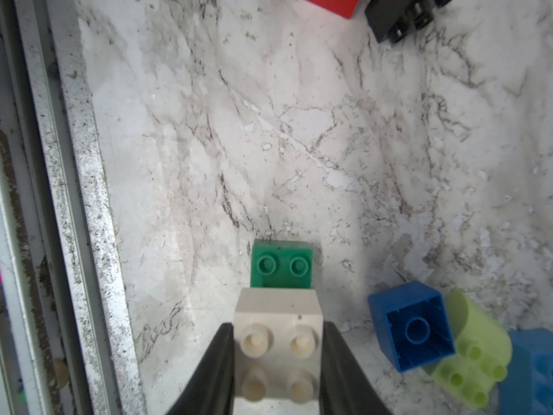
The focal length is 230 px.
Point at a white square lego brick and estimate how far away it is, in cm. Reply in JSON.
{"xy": [277, 320], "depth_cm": 8.1}
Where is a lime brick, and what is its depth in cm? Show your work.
Location: (468, 372)
Edge pixels: (440, 385), (492, 318)
Size in pixels = √((492 - 440)² + (385 - 318)²) = 85 px
Physical size ≈ 4.6 cm
Distance = focal length × physical size / size in pixels = 230 × 4.6 / 85 = 12.4 cm
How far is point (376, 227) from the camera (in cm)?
14.0
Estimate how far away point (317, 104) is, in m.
0.14
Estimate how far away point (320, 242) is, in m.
0.14
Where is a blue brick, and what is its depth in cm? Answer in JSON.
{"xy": [409, 314], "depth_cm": 12.4}
